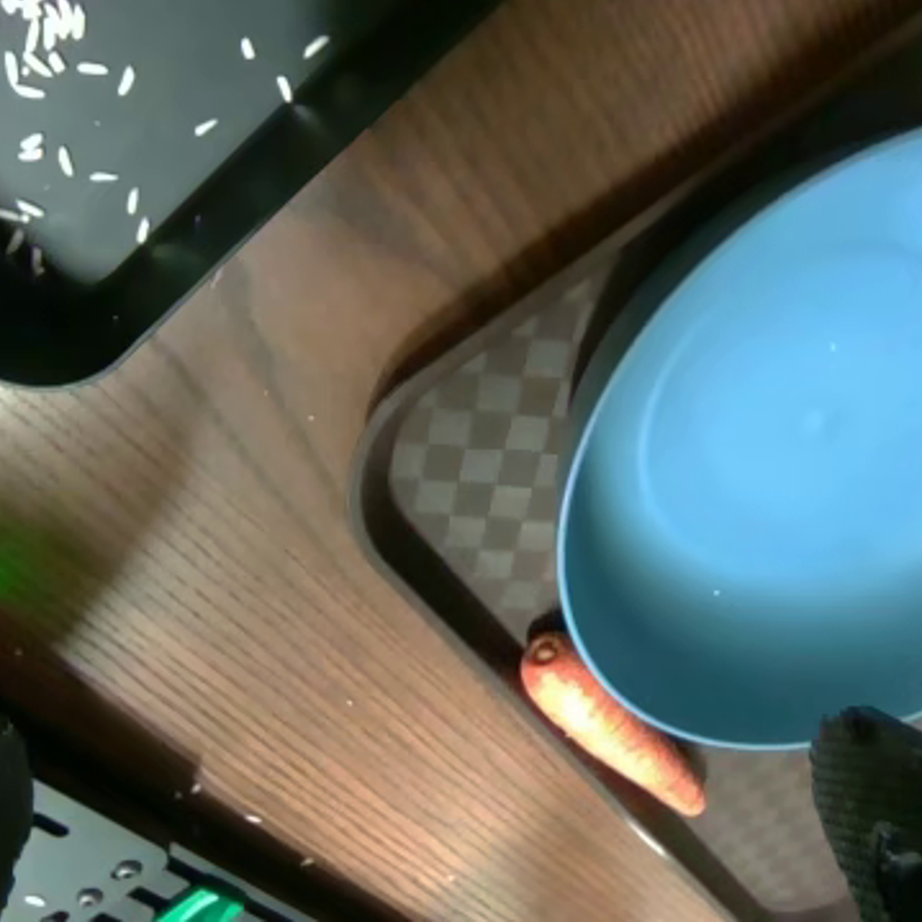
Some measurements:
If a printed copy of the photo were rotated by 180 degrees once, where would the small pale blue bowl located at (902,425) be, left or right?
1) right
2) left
2
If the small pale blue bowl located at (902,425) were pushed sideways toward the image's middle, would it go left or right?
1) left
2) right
1
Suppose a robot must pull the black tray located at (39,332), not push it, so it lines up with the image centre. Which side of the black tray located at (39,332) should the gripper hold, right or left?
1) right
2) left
1
